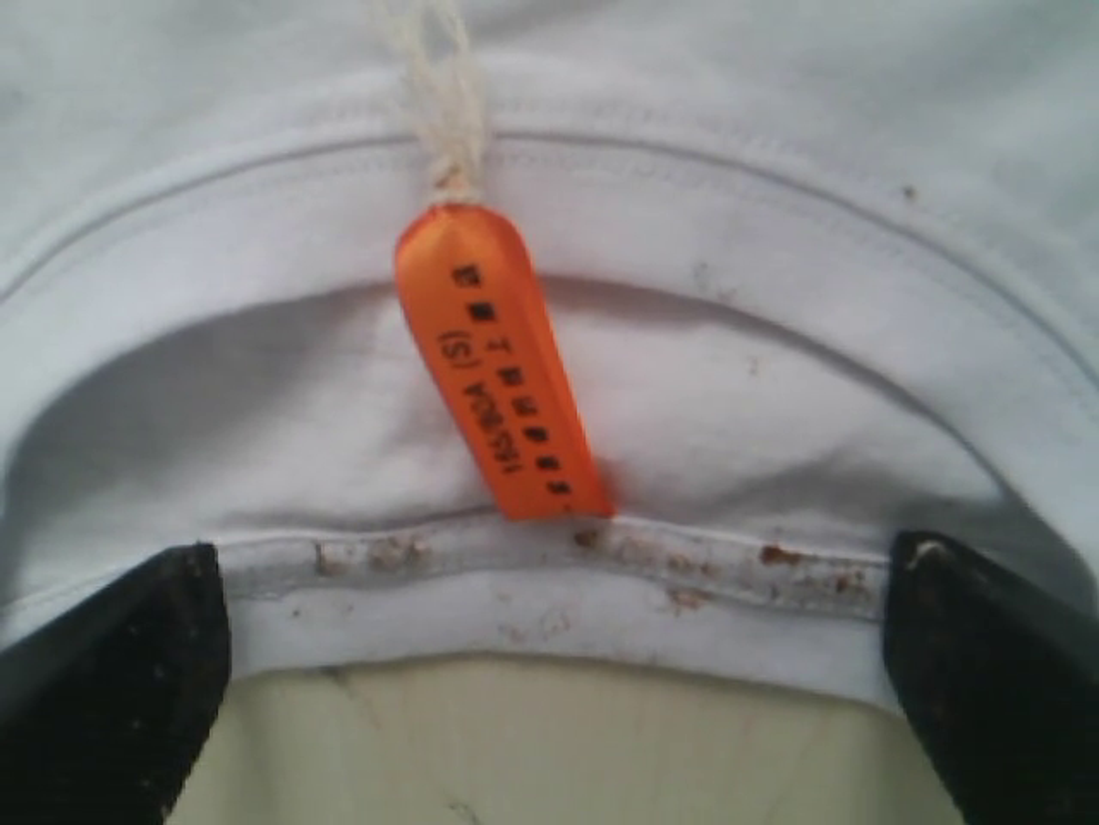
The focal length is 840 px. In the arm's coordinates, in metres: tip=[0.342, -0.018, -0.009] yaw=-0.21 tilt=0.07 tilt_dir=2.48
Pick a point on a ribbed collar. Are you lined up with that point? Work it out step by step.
Ribbed collar: at (567, 593)
Where the gripper would land: (560, 568)
Gap right in the image ≈ 0.001 m
Gap up in the image ≈ -0.005 m
Image right, in the arm's axes = (cos(yaw), sin(yaw)) = (cos(-0.21), sin(-0.21)) = (0.978, -0.208)
Image up, in the arm's axes = (-sin(yaw), cos(yaw)) = (0.208, 0.978)
Move = gap right × image right + gap up × image up = 0.001 × (0.978, -0.208) + (-0.005) × (0.208, 0.978) = (0.000, -0.005) m
New position = tip + move = (0.342, -0.018) + (0.000, -0.005) = (0.342, -0.023) m
Distance to move = √(0.000² + (-0.005)²) = 0.005 m
Lined up (within 0.02 m)? 0.005 < 0.02, so yes
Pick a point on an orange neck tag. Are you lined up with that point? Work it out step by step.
Orange neck tag: at (500, 368)
Where the gripper would land: (560, 568)
Gap right in the image ≈ -0.008 m
Gap up in the image ≈ 0.036 m
Image right, in the arm's axes = (cos(yaw), sin(yaw)) = (cos(-0.21), sin(-0.21)) = (0.978, -0.208)
Image up, in the arm's axes = (-sin(yaw), cos(yaw)) = (0.208, 0.978)
Move = gap right × image right + gap up × image up = -0.008 × (0.978, -0.208) + 0.036 × (0.208, 0.978) = (0.000, 0.037) m
New position = tip + move = (0.342, -0.018) + (0.000, 0.037) = (0.342, 0.019) m
Distance to move = √(0.000² + 0.037²) = 0.037 m
Lined up (within 0.02 m)? 0.037 ≥ 0.02, so no
